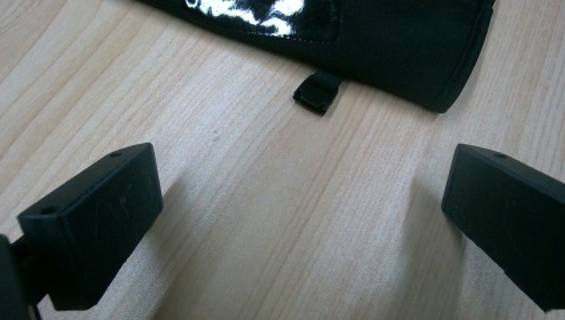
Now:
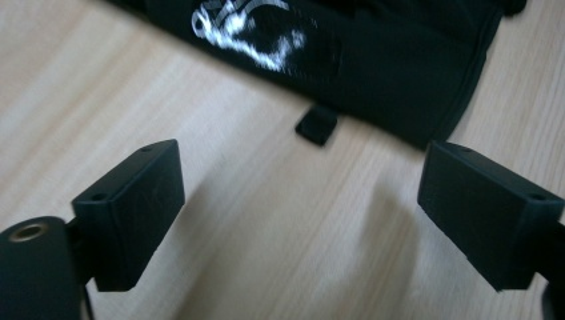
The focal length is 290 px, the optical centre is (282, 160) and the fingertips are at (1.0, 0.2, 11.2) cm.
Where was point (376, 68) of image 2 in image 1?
[378, 30]
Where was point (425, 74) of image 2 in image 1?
[428, 36]
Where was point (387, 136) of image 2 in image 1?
[391, 99]
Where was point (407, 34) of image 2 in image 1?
out of view
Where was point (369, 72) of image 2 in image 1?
[372, 35]
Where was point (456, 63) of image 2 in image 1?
[460, 18]
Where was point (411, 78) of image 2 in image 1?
[413, 40]
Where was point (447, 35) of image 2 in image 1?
out of view
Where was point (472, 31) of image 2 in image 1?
out of view
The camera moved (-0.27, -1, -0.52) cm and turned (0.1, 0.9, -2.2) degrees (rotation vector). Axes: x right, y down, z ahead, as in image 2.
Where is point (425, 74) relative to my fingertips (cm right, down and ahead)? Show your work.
Match in image 1: (428, 36)
Lens distortion: small
Corrected for the turn = (428, 36) rotated by (-0.1, -0.9, 2.2) degrees = (427, 43)
Parallax in y = 43 - 74 = -31 px
Pixels from centre = 43 - 160 = -117 px
Depth = (focal length * move down - pixels from centre * move ahead) / parallax = (290 * (-1) - (-117) * (-0.52)) / (-31) = (-290 - 60.84) / (-31) = -350.84 / (-31) = 11.3 cm
Right of the camera = (x - centre x) * depth / focal length = (425 - 282) * 11.3 / 290 = 5.6 cm
Down from the camera = (y - centre y) * depth / focal length = (74 - 160) * 11.3 / 290 = -3.4 cm
Offset = (right, down, depth) - fingertips = (5.6, -3.4, 11.3) - (1.0, 0.2, 11.2) = (4.6, -3.6, 0.1) cm
Would closing now pinch that exact spot? no
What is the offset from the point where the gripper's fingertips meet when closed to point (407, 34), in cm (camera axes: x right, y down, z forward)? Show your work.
Match in image 1: out of view, so can't triangulate
Depth by eye: about 12.7 cm
Right of the camera = (x - centre x) * depth / focal length = (407 - 282) * 12.7 / 290 = 5.5 cm
Down from the camera = (y - centre y) * depth / focal length = (34 - 160) * 12.7 / 290 = -5.5 cm
Offset = (right, down, depth) - fingertips = (5.5, -5.5, 12.7) - (1.0, 0.2, 11.2) = (4.5, -5.7, 1.5) cm
Would closing now pinch that exact spot? no
